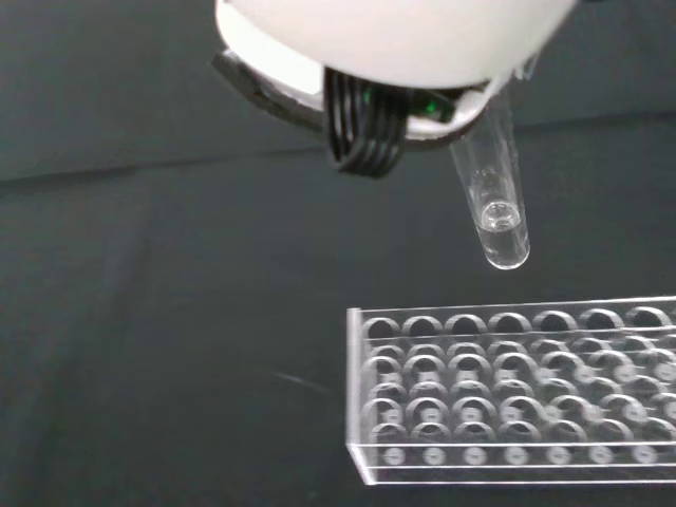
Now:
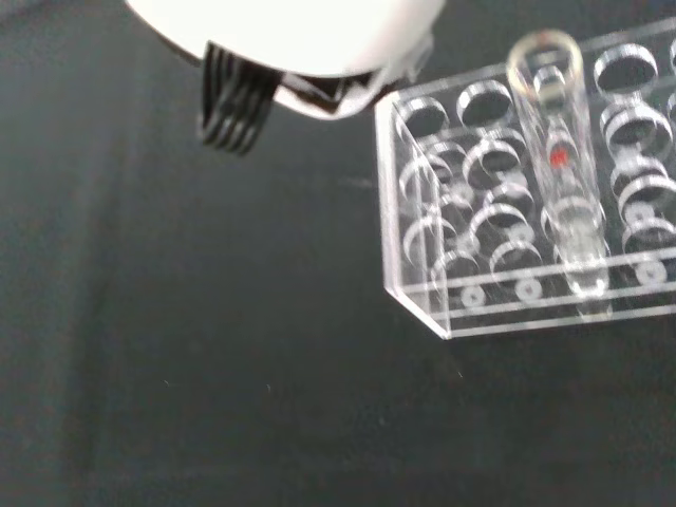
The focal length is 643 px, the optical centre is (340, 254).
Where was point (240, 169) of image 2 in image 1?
[192, 348]
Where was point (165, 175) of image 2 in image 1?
[123, 342]
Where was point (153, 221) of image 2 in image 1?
[106, 380]
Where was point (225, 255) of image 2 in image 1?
[169, 419]
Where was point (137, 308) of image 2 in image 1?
[80, 457]
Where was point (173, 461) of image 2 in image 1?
out of view
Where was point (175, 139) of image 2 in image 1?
[138, 314]
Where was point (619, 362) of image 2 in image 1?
out of view
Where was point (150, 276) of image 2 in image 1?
[96, 429]
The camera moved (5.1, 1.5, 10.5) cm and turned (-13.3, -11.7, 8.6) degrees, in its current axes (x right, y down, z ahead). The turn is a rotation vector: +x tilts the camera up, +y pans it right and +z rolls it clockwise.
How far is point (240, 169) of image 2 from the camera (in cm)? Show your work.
Same point in image 1: (192, 348)
Lens distortion: small
Corrected for the turn = (192, 348) rotated by (13.3, 11.7, -8.6) degrees = (331, 208)
Parallax in x = 331 - 240 = 91 px
Pixels from centre = 331 - 340 = -9 px
Depth = (focal length × move right - pixels from centre × move ahead) / parallax = (643 × 5.1 - (-9) × 10.5) / 91 = (3279.3 - (-94.5)) / 91 = 3373.8 / 91 = 37.1 cm
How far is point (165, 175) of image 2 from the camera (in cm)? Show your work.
Same point in image 1: (123, 342)
Lens distortion: small
Corrected for the turn = (123, 342) rotated by (13.3, 11.7, -8.6) degrees = (267, 212)
Parallax in x = 267 - 165 = 102 px
Pixels from centre = 267 - 340 = -73 px
Depth = (focal length × move right - pixels from centre × move ahead) / parallax = (643 × 5.1 - (-73) × 10.5) / 102 = (3279.3 - (-766.5)) / 102 = 4045.8 / 102 = 39.7 cm
